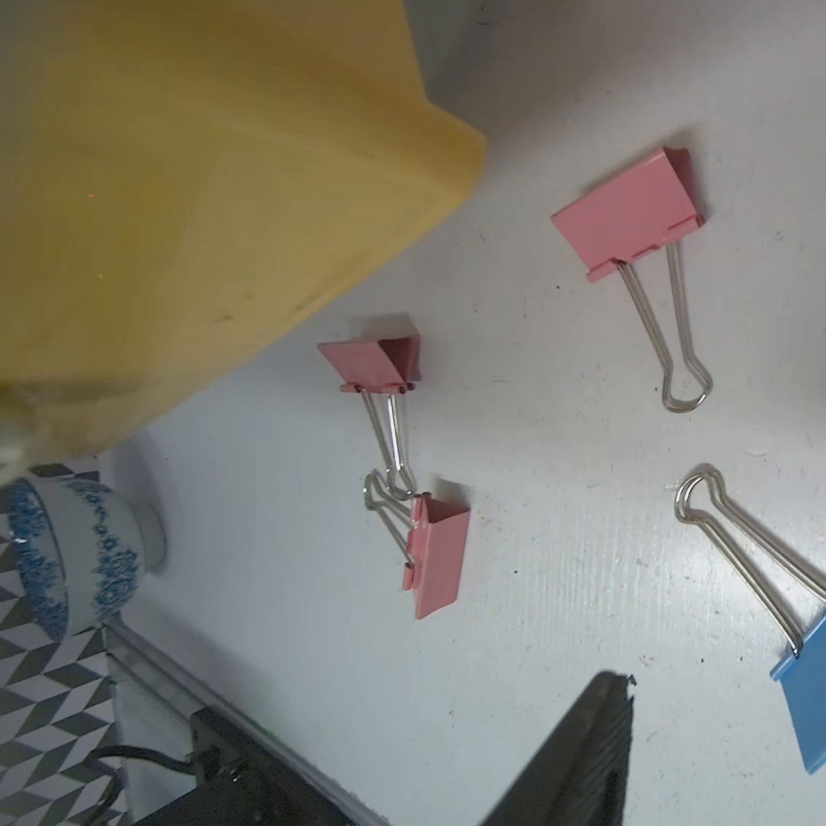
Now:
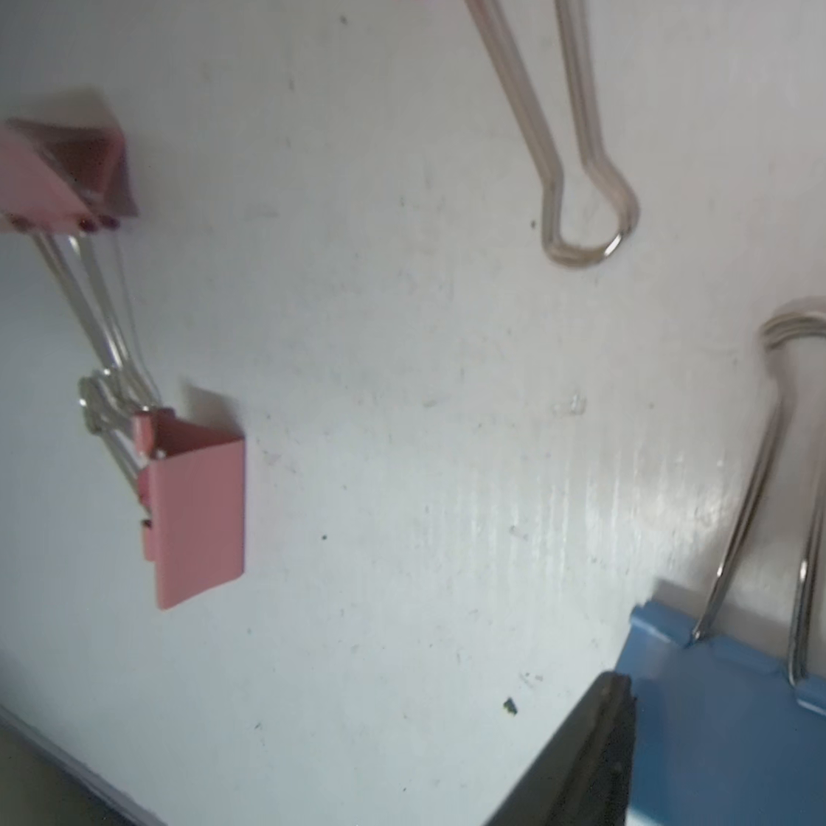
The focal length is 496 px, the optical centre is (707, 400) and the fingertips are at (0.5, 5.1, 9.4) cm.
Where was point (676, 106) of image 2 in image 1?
[731, 335]
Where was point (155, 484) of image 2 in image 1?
[427, 537]
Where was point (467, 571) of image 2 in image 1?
[608, 589]
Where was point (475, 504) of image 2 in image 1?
[615, 545]
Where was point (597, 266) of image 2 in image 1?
[691, 411]
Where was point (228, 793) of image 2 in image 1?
[421, 769]
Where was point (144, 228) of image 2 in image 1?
[423, 386]
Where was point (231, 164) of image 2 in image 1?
[483, 353]
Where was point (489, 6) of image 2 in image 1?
[636, 286]
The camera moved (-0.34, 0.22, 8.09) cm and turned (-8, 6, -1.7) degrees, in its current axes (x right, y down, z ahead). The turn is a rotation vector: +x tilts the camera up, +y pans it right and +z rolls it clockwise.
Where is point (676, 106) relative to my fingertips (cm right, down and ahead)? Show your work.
In image 1: (731, 335)
Lens distortion: small
With the camera's turn undone = (731, 335) rotated by (8, -6, 1.7) degrees = (682, 263)
Parallax in y = 263 − 106 = 157 px
Pixels from centre = 263 − 400 = -137 px
Depth = (focal length × move down − pixels from centre × move ahead) ÷ parallax = (496 × 0.22 − (-137) × 8.09) ÷ 157 = (109.12 − (-1108.33)) ÷ 157 = 1217.45 ÷ 157 = 7.8 cm
Right of the camera ≈ -0.5 cm
Down from the camera ≈ -4.3 cm
Offset = (right, down, depth) − fingertips = (-0.5, -4.3, 7.8) − (0.5, 5.1, 9.4) = (-1.0, -9.4, -1.6) cm
Between the fingers? no
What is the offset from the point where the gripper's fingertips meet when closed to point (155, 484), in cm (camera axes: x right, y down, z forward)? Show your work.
In image 1: (427, 537)
Lens distortion: small
With the camera's turn undone = (427, 537) rotated by (8, -6, 1.7) degrees = (360, 462)
Parallax in x = 360 − 155 = 205 px
Pixels from centre = 360 − 707 = -347 px
Depth = (focal length × move right − pixels from centre × move ahead) ÷ parallax = (496 × (-0.34) − (-347) × 8.09) ÷ 205 = (-168.64 − (-2807.23)) ÷ 205 = 2638.59 ÷ 205 = 12.9 cm
Right of the camera ≈ -14.5 cm
Down from the camera ≈ 2.0 cm
Offset = (right, down, depth) − fingertips = (-14.5, 2.0, 12.9) − (0.5, 5.1, 9.4) = (-15.0, -3.1, 3.5) cm
Between the fingers? no
